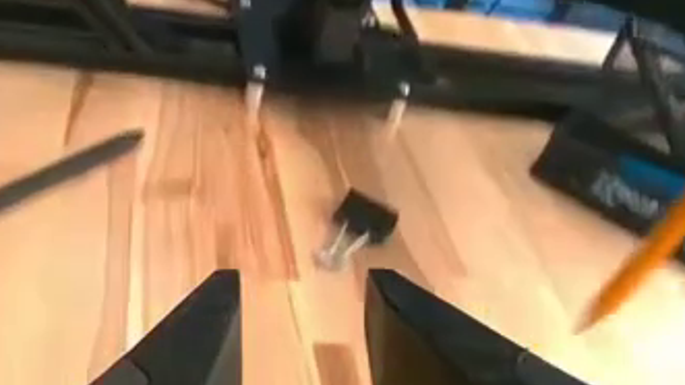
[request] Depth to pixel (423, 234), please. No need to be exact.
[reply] ~16 inches
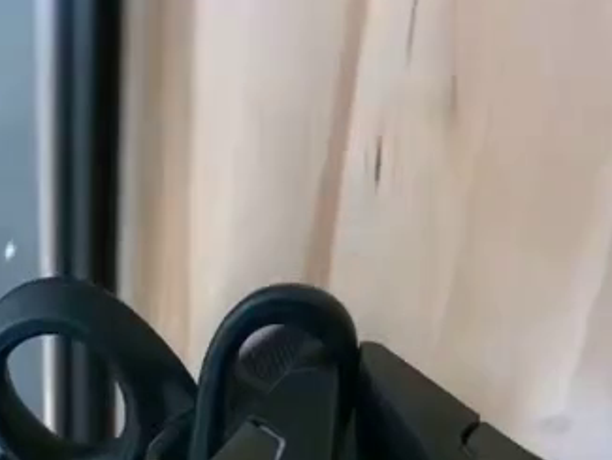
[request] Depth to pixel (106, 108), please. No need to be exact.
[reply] ~10 inches
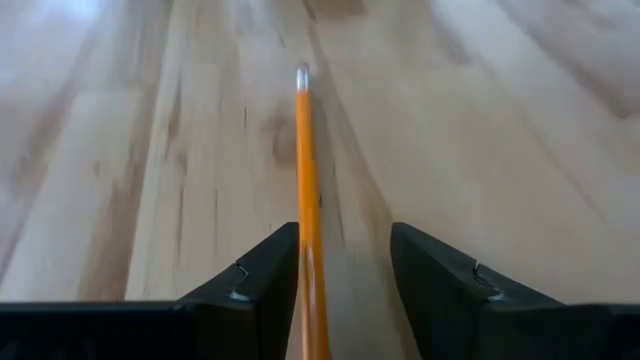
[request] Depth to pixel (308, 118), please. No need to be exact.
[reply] ~6 inches
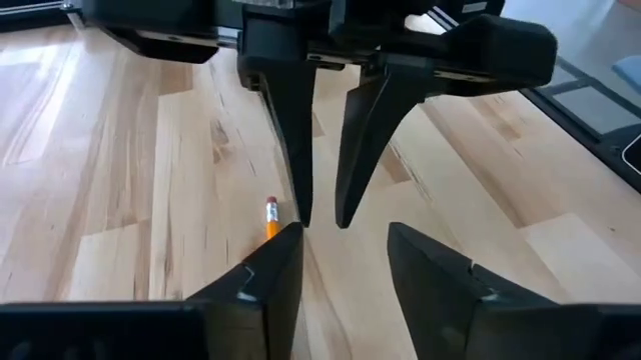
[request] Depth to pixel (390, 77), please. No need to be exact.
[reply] ~6 inches
